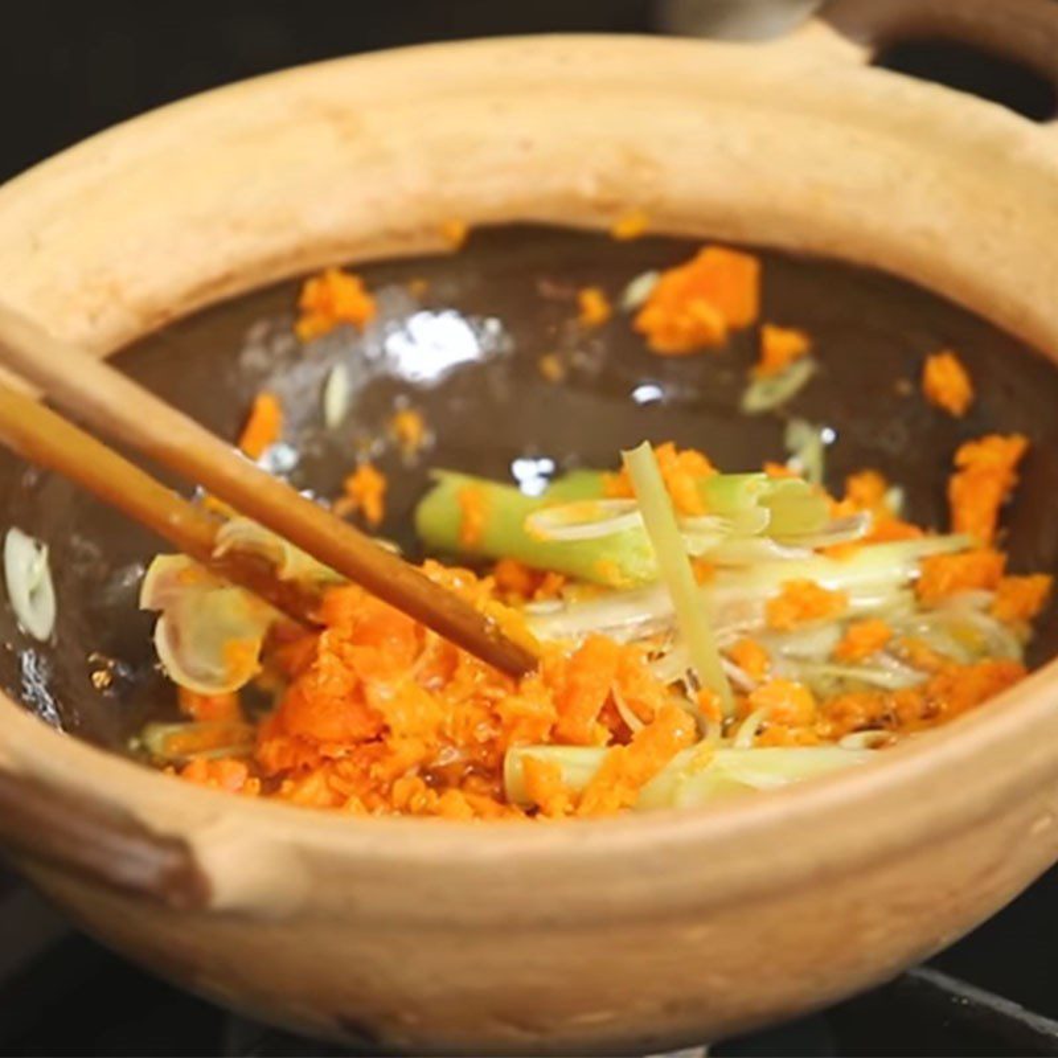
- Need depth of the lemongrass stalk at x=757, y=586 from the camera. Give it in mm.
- Looks like 455 mm.
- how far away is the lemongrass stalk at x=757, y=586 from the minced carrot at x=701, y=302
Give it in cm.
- roughly 5.9 cm
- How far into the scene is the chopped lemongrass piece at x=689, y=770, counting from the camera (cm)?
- Close to 41.1 cm.
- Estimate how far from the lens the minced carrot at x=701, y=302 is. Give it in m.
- 0.493 m, roughly.
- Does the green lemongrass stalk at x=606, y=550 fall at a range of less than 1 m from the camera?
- Yes.
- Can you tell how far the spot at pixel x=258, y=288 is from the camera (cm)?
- Its depth is about 48.4 cm.
